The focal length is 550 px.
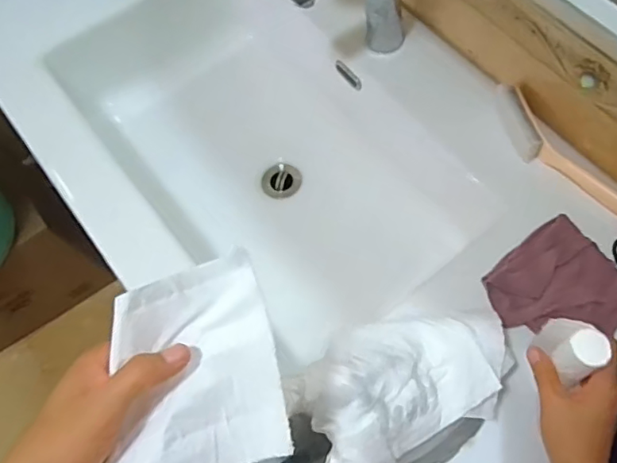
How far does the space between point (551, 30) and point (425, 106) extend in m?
0.228

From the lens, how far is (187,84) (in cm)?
92.6

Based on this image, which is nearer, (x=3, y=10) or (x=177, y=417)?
(x=177, y=417)

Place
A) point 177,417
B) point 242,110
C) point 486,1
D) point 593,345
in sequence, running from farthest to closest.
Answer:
point 242,110 → point 486,1 → point 593,345 → point 177,417

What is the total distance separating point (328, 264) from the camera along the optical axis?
90.0cm

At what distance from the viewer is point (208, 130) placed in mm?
942

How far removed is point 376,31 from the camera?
0.724m

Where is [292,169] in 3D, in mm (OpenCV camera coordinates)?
(-21, -94, 852)

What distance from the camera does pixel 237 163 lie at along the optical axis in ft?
3.138

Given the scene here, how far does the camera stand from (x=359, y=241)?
87.5 cm

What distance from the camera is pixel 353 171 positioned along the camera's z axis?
2.800 feet

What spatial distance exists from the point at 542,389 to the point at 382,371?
14.2cm

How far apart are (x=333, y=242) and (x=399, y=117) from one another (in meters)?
0.227

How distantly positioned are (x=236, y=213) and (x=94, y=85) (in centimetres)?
27.7

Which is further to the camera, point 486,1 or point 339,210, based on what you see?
point 339,210

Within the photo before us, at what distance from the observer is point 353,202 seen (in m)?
0.866

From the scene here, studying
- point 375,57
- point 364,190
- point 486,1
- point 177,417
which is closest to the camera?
point 177,417

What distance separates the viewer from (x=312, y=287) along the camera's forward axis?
0.917 meters

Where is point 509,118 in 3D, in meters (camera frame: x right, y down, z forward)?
(0.244, -0.137, 0.648)

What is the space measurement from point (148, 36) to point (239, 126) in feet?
0.614

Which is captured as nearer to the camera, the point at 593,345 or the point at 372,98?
the point at 593,345

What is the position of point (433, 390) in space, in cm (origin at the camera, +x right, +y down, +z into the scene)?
(10.8, 13.5, 46.1)

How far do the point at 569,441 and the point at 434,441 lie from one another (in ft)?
0.358
